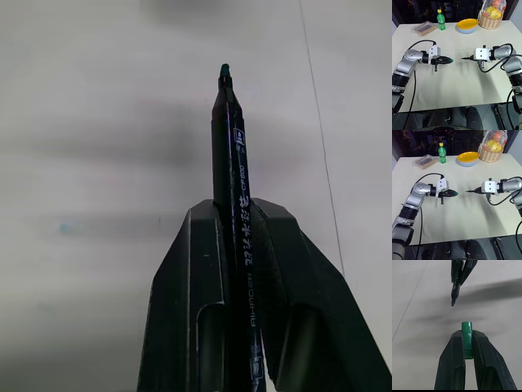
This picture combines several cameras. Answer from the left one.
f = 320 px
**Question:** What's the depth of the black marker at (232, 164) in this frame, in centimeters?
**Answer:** 9.5 centimeters

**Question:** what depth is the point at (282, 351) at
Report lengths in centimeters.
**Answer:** 6.3 centimeters

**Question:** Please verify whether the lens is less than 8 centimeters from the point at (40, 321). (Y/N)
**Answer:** N

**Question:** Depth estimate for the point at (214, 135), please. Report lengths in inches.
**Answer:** 4.1 inches

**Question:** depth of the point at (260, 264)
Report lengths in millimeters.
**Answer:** 75 millimeters

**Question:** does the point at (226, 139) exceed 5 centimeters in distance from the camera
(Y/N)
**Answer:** Y

